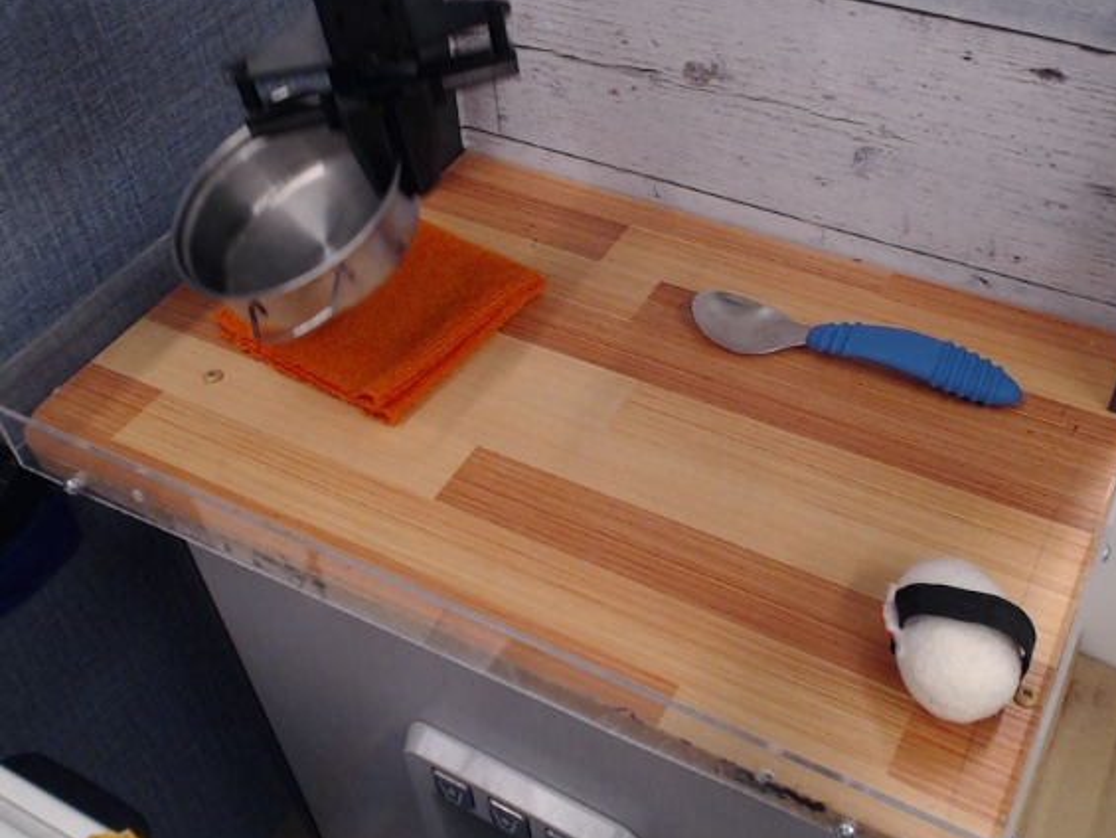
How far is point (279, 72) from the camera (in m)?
0.412
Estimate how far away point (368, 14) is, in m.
0.402
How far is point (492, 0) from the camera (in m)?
0.429
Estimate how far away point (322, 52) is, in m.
0.417
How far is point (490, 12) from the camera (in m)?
0.425
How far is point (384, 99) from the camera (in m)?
0.436
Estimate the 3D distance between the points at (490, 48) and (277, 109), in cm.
8.0
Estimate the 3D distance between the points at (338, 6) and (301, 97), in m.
0.046
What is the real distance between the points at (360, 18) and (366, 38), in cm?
0.8
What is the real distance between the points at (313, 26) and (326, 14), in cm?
3.2
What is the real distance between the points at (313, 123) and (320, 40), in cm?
3.0
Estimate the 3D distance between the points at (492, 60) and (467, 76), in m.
0.011
